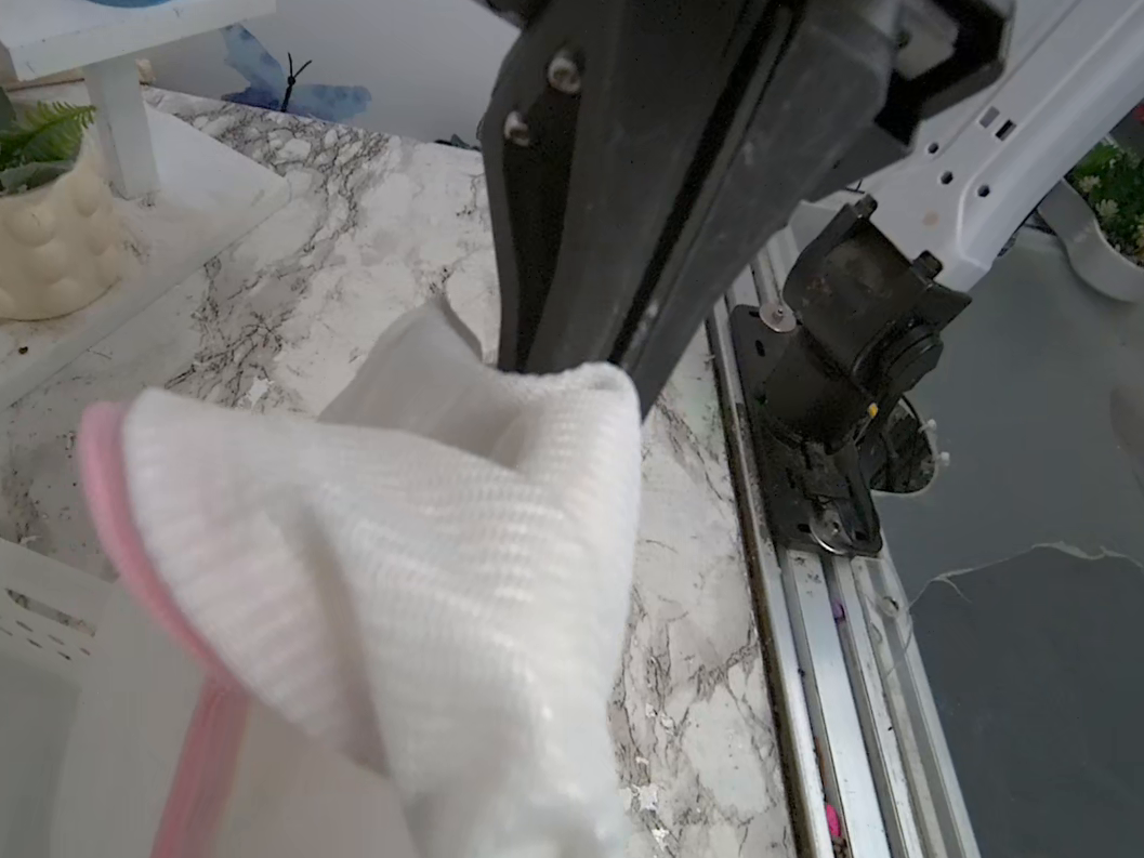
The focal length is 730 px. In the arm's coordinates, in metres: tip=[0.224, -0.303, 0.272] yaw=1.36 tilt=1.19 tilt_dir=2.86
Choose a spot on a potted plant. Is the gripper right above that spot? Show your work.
Potted plant: pixel (7, 187)
Going straight down, the gripper lands at: (504, 832)
Gap right in the picture ≈ -0.235 m
Gap up in the picture ≈ 0.305 m
Picture right, in the arm's axes = (cos(yaw), sin(yaw)) = (cos(1.36), sin(1.36)) = (0.209, 0.978)
Picture up, in the arm's axes = (-sin(yaw), cos(yaw)) = (-0.978, 0.209)
Move = gap right * picture right + gap up * picture up = -0.235 * (0.209, 0.978) + 0.305 * (-0.978, 0.209) = (-0.347, -0.166) m
Goal = tip + move = (0.224, -0.303) + (-0.347, -0.166) = (-0.123, -0.469) m
Length of the move = sqrt((-0.347)^2 + (-0.166)^2) = 0.385 m
Lined up (within 0.02 m)? 0.385 >= 0.02, so no
